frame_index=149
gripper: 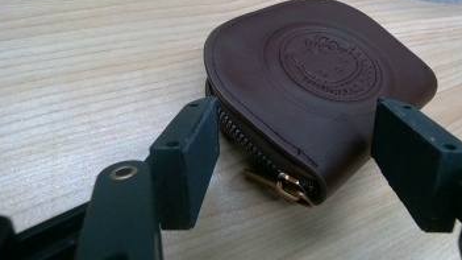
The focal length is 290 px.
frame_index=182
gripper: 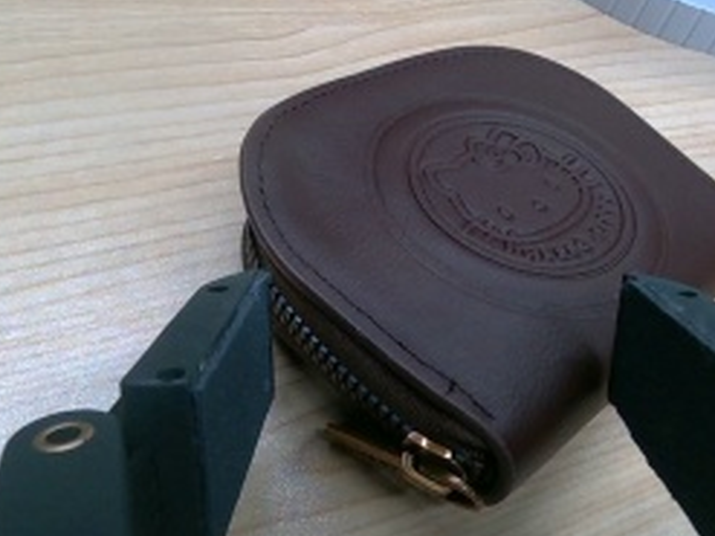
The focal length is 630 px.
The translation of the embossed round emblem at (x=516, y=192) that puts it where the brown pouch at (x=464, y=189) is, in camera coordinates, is 1.1 centimetres left, 0.0 centimetres up and 0.3 centimetres back.
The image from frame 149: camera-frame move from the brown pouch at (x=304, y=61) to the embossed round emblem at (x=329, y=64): 1.2 centimetres right, 0.1 centimetres down and 0.2 centimetres forward
